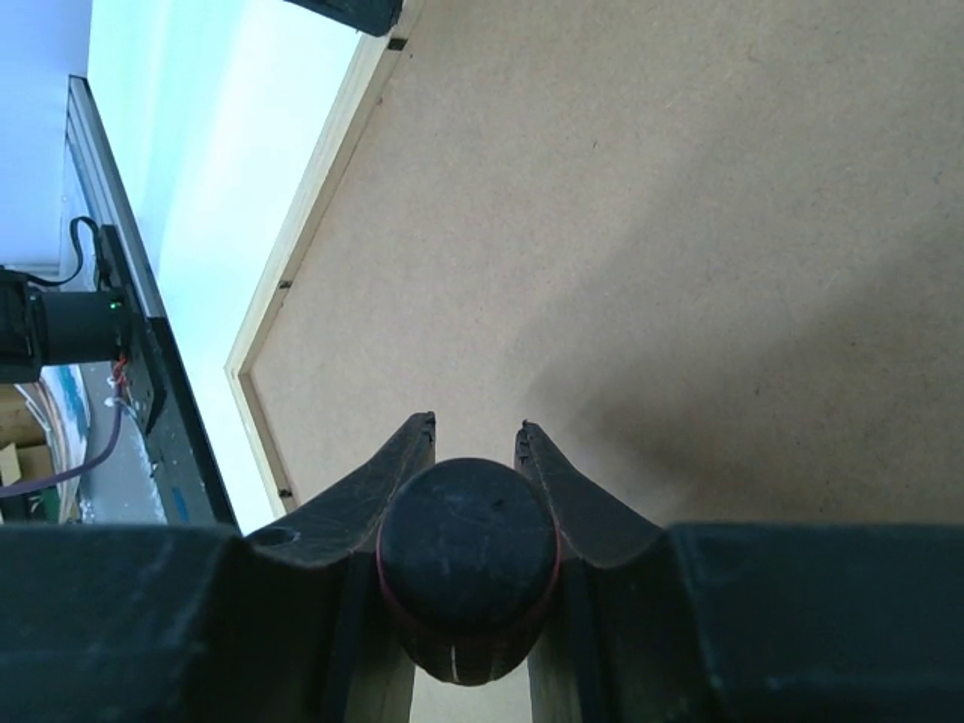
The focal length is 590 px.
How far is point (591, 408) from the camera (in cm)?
15.0
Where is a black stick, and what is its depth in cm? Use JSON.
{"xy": [467, 567], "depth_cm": 7.4}
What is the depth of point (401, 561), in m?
0.073
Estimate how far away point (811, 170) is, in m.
0.107
